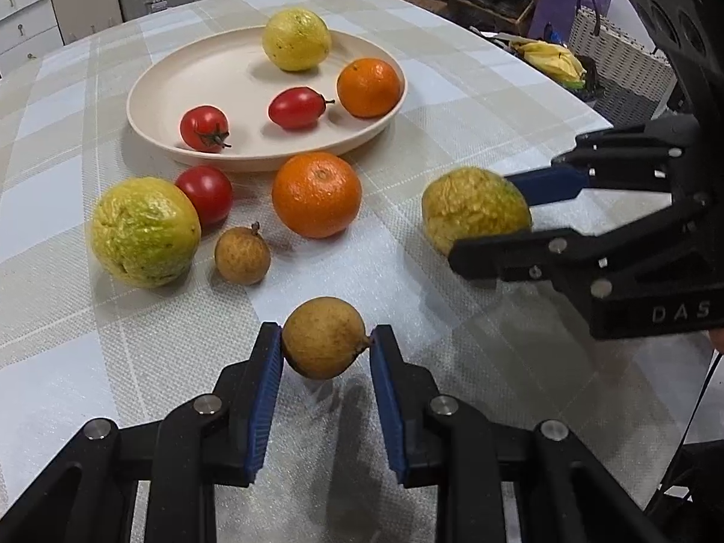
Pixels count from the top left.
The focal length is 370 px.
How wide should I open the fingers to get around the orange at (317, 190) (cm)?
That'd be about 4.7 centimetres.
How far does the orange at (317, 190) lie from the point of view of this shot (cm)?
18.5 centimetres.
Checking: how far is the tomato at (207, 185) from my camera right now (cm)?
The tomato at (207, 185) sits about 19.7 centimetres away.
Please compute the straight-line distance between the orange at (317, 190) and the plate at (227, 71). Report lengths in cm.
Somewhere around 21.7 centimetres.
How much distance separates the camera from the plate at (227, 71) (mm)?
Maybe 325 millimetres.
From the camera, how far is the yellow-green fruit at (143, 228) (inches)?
5.9 inches, roughly.
